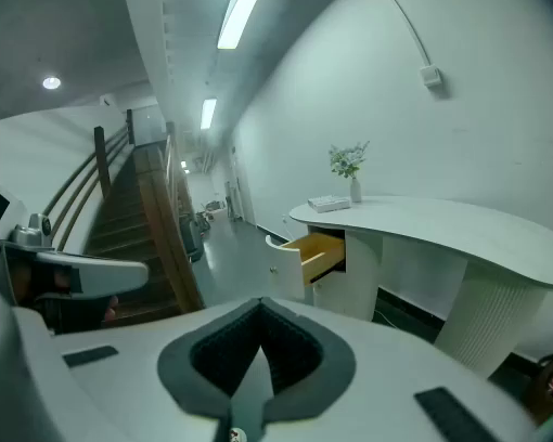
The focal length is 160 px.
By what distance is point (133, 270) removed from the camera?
0.115m

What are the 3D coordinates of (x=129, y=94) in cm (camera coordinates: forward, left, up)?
(279.9, 398.9, 356.3)

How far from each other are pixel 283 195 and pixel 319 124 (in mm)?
995

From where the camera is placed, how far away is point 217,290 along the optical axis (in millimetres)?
1502

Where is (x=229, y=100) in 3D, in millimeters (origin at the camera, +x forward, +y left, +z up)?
(2475, 809, 2188)

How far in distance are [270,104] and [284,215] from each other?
1.399 meters

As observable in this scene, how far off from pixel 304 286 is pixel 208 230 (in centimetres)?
370.1

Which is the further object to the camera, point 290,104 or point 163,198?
point 290,104

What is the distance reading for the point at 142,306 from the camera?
3.377ft

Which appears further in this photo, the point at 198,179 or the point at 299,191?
the point at 198,179

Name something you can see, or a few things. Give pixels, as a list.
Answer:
- drawer (312,256)

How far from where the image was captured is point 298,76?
119.6 centimetres

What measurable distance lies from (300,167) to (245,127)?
1681mm

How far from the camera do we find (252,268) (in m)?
1.879

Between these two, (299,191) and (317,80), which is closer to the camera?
(317,80)

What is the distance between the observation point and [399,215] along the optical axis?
0.547 meters

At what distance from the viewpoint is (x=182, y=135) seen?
3.241 meters

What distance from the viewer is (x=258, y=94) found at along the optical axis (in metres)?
1.909
